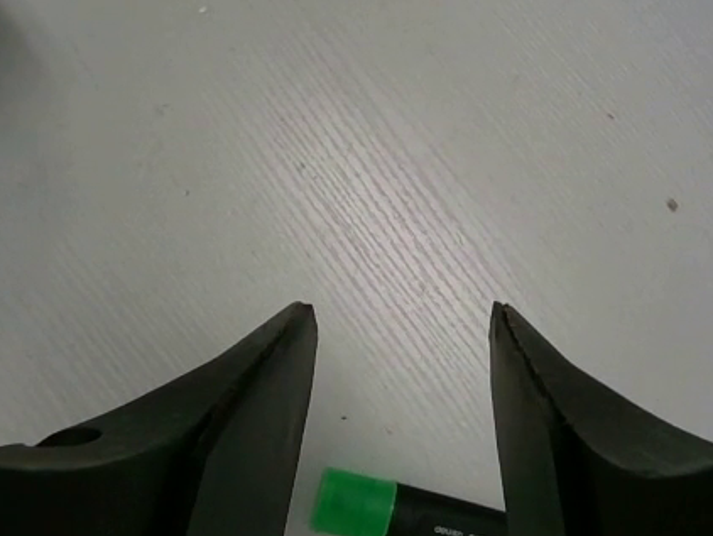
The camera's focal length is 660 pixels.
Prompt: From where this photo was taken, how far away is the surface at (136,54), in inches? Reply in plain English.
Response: The depth of the surface at (136,54) is 12.6 in.

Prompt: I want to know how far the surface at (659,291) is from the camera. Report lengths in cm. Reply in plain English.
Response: The surface at (659,291) sits 31.7 cm from the camera.

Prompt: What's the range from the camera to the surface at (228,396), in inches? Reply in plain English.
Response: From where the picture was taken, the surface at (228,396) is about 3.7 in away.

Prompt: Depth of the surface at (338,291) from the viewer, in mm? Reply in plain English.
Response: Looking through the camera, the surface at (338,291) is about 311 mm away.

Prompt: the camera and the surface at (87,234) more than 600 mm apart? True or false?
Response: False.

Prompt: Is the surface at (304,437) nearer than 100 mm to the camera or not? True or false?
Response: False.

